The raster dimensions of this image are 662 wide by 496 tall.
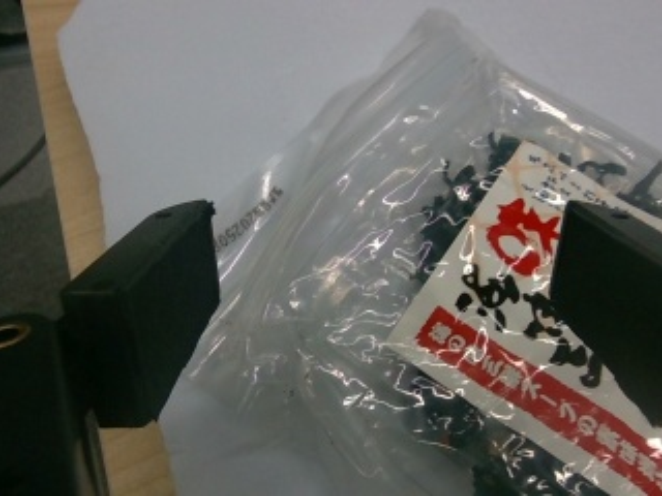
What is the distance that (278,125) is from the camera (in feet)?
0.598

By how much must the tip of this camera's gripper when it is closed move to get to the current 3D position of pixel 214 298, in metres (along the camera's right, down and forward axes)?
(-0.038, 0.016, -0.001)

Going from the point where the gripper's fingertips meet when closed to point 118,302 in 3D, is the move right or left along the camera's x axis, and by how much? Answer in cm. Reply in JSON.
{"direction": "left", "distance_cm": 4.3}

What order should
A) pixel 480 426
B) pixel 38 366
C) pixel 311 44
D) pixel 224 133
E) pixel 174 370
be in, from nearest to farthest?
1. pixel 38 366
2. pixel 174 370
3. pixel 480 426
4. pixel 224 133
5. pixel 311 44

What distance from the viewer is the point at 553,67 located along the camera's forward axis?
8.43 inches

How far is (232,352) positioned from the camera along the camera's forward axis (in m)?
0.133

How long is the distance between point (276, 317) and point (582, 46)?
0.212 metres

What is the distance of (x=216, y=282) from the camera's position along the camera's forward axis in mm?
109

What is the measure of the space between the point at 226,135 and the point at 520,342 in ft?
0.425

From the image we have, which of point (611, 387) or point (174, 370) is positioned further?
point (611, 387)

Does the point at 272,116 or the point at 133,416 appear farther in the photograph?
the point at 272,116

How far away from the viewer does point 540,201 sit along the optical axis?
0.505ft

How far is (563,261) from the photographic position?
98mm

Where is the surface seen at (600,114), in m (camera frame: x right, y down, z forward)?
(0.127, -0.063, 0.203)

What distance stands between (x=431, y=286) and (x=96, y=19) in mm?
185

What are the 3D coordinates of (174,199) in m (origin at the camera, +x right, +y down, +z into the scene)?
(-0.055, -0.017, 0.163)

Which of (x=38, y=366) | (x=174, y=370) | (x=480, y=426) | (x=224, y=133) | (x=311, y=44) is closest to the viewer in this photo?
(x=38, y=366)

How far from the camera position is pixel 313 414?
123mm

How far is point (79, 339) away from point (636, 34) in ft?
0.955

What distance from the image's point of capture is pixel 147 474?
12.8cm

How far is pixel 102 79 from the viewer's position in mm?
186

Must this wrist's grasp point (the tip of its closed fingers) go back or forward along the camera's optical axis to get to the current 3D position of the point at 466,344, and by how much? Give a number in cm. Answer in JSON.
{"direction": "forward", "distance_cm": 2.0}

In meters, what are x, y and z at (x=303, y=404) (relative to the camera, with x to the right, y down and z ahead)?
(-0.008, 0.043, 0.124)

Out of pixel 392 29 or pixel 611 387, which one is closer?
pixel 611 387

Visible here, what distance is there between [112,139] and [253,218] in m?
0.066

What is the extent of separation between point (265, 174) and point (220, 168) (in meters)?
0.018

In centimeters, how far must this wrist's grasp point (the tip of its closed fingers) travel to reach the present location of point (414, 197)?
5.2
